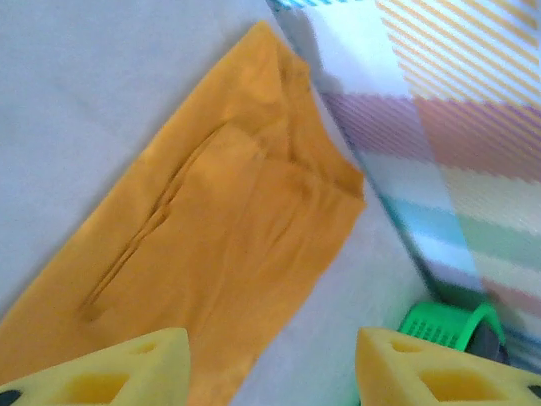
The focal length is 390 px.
Q1. how much deeper in the frame is the point at (x=130, y=254) than the point at (x=65, y=19)
Tell me briefly.
A1. About 54 mm further away.

Q2. Checking: how far is the point at (x=319, y=356) from my camera right now? Tell me briefly.
A2. Estimated at 457 mm.

Q3. If I'm looking through this camera, how far away is the point at (x=435, y=66)? Tell me briefly.
A3. Depth: 259 mm.

Q4. Tell me the distance from the camera to the point at (x=203, y=136). Tell me briefly.
A4. 263 mm from the camera.

Q5. For this image, determine the depth of the point at (x=91, y=240). Tell me briefly.
A5. 234 mm or so.

